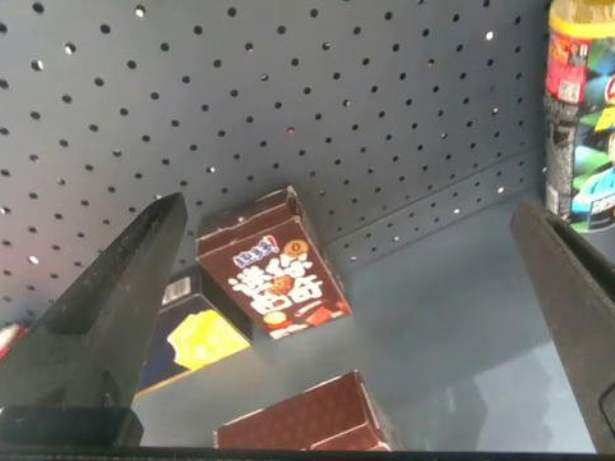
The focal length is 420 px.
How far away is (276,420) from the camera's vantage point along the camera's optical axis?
22.7cm

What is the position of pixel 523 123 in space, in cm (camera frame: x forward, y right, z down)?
(39.6, 20.6, -10.2)

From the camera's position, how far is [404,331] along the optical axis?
403 millimetres

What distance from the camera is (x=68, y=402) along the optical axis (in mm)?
68

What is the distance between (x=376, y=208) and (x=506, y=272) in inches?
5.58

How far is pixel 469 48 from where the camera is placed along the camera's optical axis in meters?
0.336

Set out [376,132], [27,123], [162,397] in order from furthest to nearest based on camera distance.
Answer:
[162,397], [376,132], [27,123]

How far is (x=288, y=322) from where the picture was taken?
0.429 metres

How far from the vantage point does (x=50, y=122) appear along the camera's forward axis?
29.1cm

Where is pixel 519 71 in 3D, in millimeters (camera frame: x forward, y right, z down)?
(359, 183, -138)

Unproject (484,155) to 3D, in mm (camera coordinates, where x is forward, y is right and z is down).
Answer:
(411, 175, -74)

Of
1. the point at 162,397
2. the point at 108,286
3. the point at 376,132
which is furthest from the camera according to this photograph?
the point at 162,397

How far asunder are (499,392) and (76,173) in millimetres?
377

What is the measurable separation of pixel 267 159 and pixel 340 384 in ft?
0.658

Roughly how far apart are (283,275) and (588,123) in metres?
0.274

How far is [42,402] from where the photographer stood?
66 mm

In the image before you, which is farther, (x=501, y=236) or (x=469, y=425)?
(x=501, y=236)

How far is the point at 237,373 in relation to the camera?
436 mm

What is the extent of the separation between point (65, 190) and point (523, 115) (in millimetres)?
403

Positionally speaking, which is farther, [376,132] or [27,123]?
[376,132]

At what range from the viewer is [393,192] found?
0.416 metres

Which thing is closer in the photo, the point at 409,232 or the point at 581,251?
the point at 581,251

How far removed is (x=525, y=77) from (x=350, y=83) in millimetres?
162
